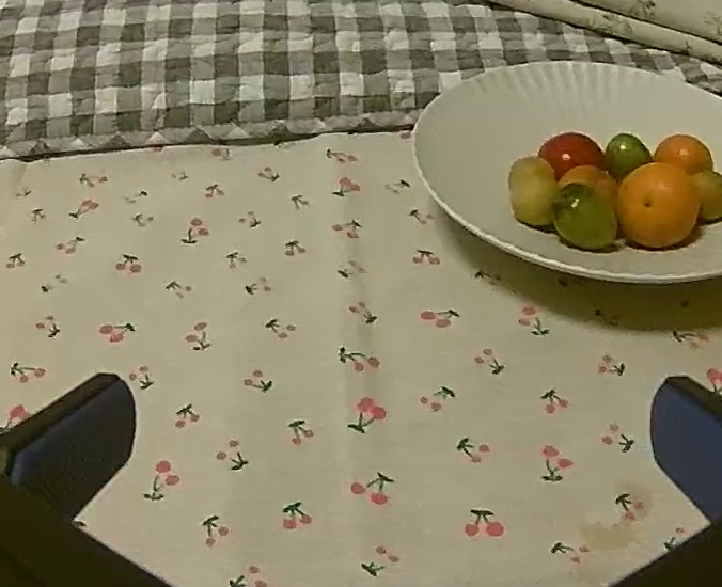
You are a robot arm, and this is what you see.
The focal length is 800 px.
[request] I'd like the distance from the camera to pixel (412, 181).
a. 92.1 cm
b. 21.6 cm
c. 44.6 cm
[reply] c
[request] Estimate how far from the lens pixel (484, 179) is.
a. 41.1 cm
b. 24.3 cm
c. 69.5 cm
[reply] a
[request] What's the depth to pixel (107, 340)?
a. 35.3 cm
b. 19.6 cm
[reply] a
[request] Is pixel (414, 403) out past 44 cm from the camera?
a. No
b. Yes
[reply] a
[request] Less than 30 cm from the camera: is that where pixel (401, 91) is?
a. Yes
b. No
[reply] b
